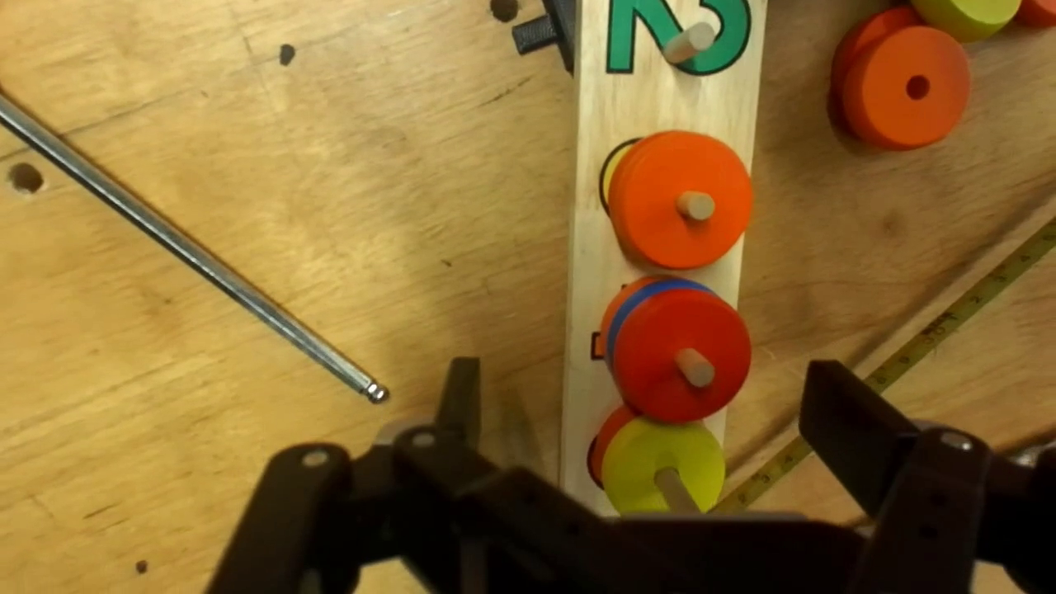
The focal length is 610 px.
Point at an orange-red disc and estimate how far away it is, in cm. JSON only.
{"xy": [683, 320], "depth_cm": 15.9}
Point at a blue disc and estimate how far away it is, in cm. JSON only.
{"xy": [672, 283], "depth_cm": 16.8}
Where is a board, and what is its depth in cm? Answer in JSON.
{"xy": [647, 97], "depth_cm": 17.4}
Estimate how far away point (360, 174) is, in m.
0.195
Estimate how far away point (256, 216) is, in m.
0.194
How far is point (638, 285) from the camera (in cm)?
17.7
